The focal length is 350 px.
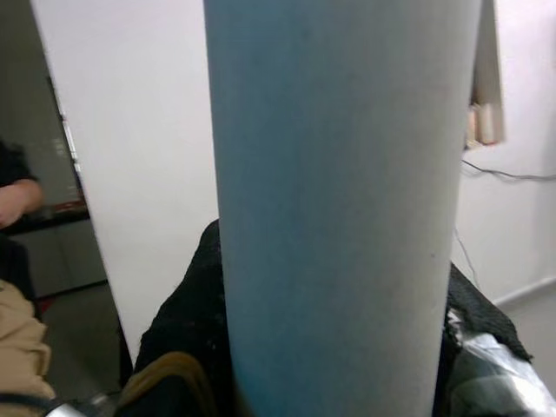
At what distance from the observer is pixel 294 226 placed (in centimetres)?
5.3

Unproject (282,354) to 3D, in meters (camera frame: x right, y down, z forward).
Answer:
(0.001, 0.024, 0.054)

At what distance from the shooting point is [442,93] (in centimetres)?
5.1

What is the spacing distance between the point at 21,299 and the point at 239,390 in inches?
42.59

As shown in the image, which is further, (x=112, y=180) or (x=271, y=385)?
(x=112, y=180)

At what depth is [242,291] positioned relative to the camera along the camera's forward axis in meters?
0.056

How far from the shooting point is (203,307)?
63mm

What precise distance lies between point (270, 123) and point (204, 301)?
3.5 cm

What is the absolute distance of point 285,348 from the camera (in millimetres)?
54

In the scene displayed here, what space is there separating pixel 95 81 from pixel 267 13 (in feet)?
2.853

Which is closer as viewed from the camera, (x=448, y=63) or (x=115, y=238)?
(x=448, y=63)

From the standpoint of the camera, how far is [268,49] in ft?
0.157

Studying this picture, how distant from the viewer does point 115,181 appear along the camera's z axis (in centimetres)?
80.4

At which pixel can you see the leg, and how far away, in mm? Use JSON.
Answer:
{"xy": [338, 208], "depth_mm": 51}

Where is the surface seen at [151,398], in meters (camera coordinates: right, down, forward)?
(-0.021, 0.032, 0.056)

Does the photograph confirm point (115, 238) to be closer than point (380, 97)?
No

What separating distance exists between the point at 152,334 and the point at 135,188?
820 mm

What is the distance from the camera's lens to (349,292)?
53 millimetres
